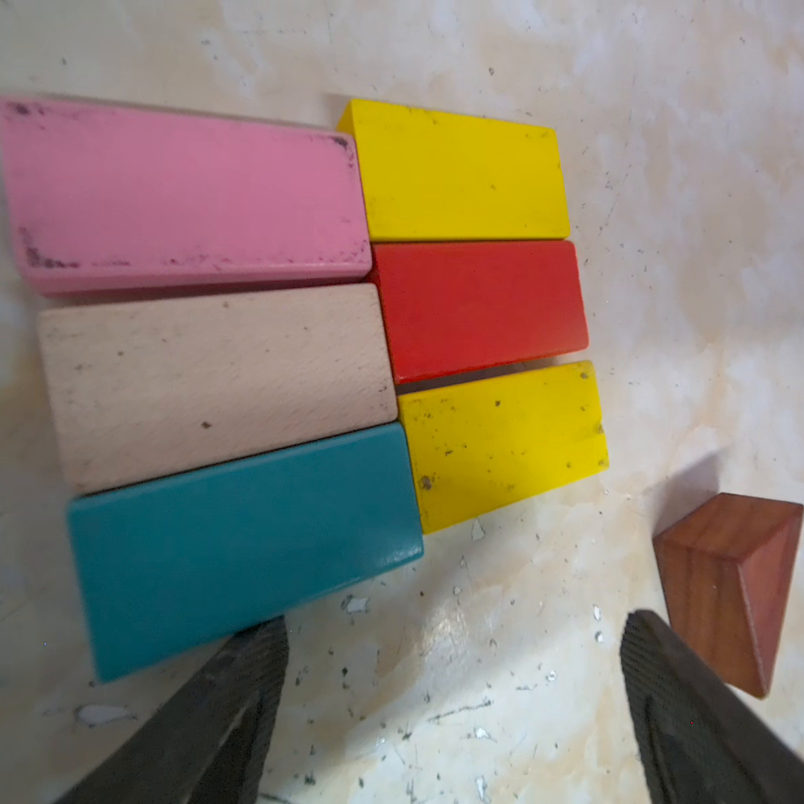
Q: How far ahead along the tool axis is the brown triangle from the TCP? In meters, please. Reply in plain English.
A: For the fingertips to be even with the brown triangle, the arm must advance 0.035 m.
Q: State the lateral offset of the brown triangle with respect to the gripper tips. In meters, please. Reply in plain English.
A: The left-right offset of the brown triangle with respect to the end effector is 0.088 m right.
